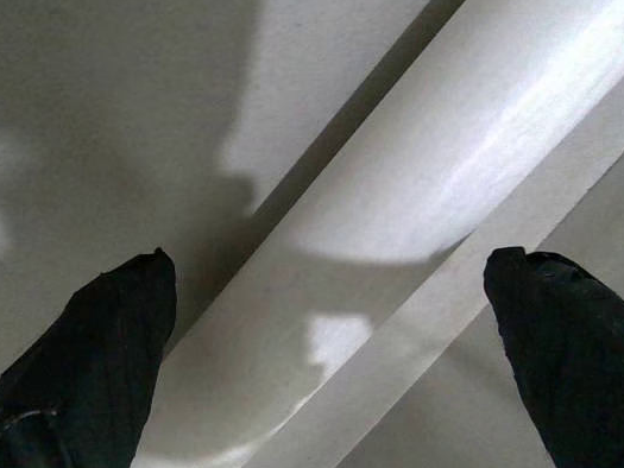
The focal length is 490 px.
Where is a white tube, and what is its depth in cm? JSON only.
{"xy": [569, 10], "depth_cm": 9.0}
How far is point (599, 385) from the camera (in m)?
0.067
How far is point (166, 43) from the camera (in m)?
0.086
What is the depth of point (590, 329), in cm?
6.9
